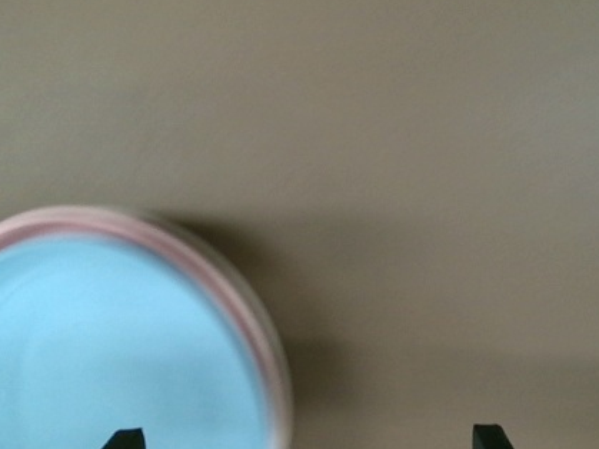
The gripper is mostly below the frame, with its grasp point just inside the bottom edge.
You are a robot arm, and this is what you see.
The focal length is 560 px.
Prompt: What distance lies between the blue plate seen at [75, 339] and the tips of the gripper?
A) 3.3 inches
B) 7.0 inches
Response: B

